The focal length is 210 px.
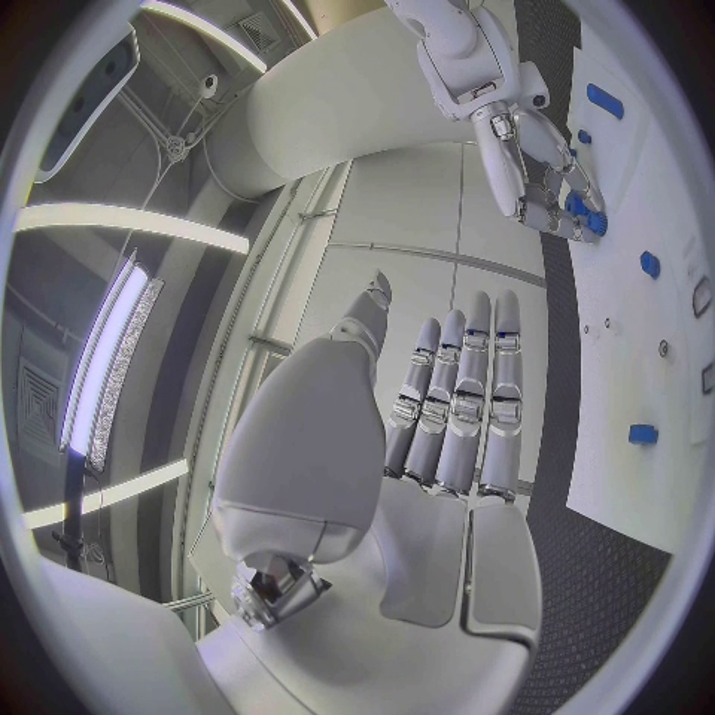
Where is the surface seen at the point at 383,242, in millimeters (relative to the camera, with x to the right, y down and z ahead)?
(134, -579, 1140)

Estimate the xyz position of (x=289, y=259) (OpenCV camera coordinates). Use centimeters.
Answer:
(-77.1, -87.2, 198.9)

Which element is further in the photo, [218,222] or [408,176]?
[218,222]

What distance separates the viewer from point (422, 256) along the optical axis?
1028mm

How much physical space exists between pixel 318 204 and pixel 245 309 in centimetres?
125.9

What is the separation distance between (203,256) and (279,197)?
882mm

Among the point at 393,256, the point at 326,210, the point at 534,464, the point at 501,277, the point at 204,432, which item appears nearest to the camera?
the point at 534,464

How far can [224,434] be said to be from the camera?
1.65 metres

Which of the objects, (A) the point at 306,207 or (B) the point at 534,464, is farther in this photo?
(A) the point at 306,207

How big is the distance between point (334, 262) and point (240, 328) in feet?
3.59

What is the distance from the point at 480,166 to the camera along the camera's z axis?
38.24 inches

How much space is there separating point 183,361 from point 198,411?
0.38m

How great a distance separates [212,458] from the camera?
60.33 inches

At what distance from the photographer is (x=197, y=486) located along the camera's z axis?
4.503 ft

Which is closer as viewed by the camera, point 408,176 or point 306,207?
point 408,176

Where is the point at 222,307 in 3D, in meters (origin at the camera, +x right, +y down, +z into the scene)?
(-1.172, -0.362, 1.448)

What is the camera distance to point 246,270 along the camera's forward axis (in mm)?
1584

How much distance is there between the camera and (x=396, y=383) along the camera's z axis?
0.94 metres

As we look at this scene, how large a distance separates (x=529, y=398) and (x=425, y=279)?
0.70 metres

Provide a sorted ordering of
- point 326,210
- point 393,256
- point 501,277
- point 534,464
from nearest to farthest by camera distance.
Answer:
point 534,464 → point 501,277 → point 393,256 → point 326,210

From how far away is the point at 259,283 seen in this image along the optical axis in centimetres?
180.8

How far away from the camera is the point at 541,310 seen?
0.76 meters

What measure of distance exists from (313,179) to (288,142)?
46.86 inches
